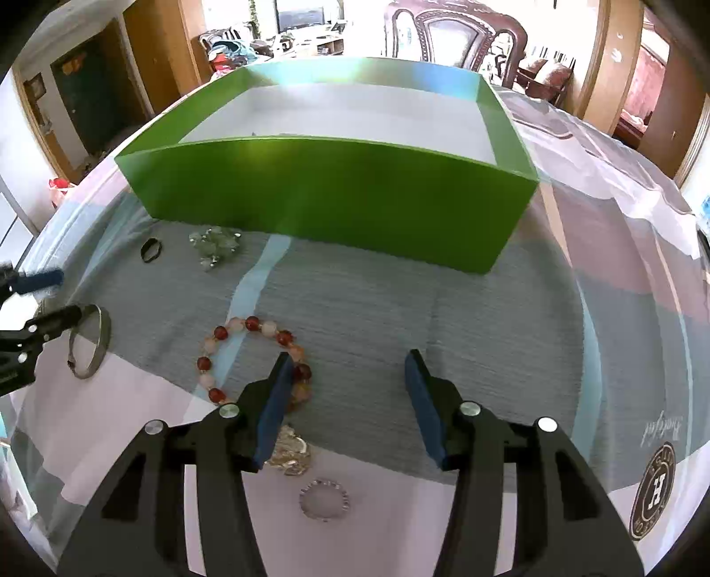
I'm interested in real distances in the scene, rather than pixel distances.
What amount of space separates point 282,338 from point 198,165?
10.9cm

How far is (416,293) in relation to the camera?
0.14 m

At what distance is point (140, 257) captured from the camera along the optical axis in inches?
6.67

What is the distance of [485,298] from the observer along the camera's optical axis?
0.14 metres

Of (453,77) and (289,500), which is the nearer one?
(289,500)

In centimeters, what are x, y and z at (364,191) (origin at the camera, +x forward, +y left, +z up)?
(12.2, -0.6, 4.5)

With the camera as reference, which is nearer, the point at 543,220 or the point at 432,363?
the point at 432,363

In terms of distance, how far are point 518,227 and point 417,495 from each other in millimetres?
180

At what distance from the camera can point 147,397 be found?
0.12m

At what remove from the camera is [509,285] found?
0.14 metres

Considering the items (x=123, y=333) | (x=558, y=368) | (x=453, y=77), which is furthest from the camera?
(x=453, y=77)

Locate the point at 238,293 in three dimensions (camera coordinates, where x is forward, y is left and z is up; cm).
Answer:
(14.9, 6.5, -0.2)

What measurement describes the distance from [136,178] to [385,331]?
20.8 cm

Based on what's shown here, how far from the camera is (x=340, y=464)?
0.335 feet

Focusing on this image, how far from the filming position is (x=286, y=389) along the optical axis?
104mm

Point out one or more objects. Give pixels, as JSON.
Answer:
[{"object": "beaded bracelet", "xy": [248, 355]}]

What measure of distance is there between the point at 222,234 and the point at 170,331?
2.80 inches

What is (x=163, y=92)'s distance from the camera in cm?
216.7
